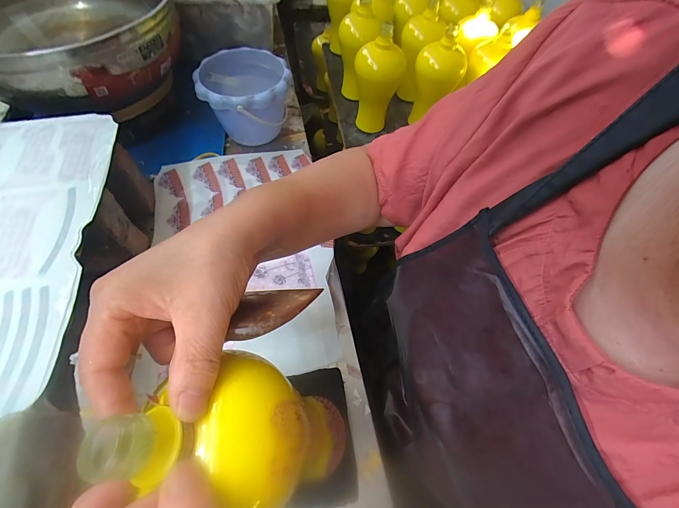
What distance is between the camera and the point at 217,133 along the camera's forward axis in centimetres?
57.4

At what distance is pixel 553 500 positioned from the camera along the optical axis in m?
0.175

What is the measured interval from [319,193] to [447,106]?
135 mm

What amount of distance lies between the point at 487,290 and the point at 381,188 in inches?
6.03

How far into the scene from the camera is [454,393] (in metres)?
0.238

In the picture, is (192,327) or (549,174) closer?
(192,327)

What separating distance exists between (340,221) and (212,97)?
330 millimetres

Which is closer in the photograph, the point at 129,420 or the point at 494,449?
the point at 129,420

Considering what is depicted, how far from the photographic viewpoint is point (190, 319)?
0.540 ft

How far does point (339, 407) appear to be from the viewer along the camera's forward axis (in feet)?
1.002

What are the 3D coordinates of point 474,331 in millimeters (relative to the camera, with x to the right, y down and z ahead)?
(101, 58, 230)

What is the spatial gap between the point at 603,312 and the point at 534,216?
0.069 meters

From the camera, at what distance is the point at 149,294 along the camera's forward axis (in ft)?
0.537

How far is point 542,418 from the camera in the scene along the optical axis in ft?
0.609

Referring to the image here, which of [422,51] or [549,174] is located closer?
[549,174]

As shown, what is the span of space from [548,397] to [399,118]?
757mm

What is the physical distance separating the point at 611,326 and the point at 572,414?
0.054 meters

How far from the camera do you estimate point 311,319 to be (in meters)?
0.406

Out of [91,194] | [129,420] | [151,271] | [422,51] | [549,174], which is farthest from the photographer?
[422,51]

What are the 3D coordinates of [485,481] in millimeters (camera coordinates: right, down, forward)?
(99, 154, 209)

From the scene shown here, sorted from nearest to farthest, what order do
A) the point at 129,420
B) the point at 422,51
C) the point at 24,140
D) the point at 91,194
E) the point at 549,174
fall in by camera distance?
the point at 129,420
the point at 549,174
the point at 91,194
the point at 24,140
the point at 422,51

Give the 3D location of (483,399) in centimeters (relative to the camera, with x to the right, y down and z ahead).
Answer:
(10.2, 10.3, 21.8)

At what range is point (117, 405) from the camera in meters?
0.156
